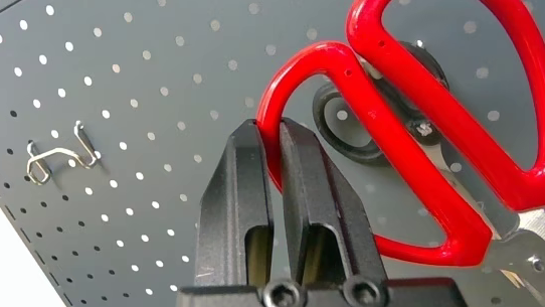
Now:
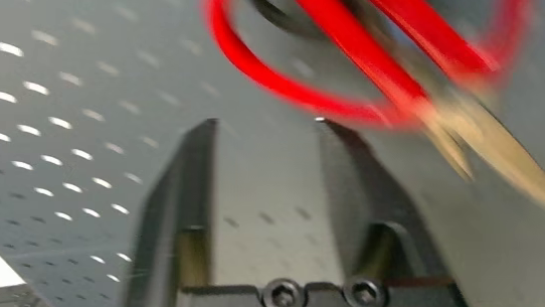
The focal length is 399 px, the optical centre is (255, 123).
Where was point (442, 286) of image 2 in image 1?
on the gripper
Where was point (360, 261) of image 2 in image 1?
on the gripper
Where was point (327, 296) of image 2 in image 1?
on the gripper
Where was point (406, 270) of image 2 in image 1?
on the gripper
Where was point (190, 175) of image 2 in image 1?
on the gripper
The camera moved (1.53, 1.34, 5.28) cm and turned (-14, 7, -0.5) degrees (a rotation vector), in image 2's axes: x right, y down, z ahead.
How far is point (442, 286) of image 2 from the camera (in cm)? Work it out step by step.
Same point in image 1: it moves with the camera, so can't triangulate
Estimated depth ≈ 6.6 cm
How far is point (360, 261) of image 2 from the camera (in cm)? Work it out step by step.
Same point in image 1: it moves with the camera, so can't triangulate
Estimated depth ≈ 8.8 cm
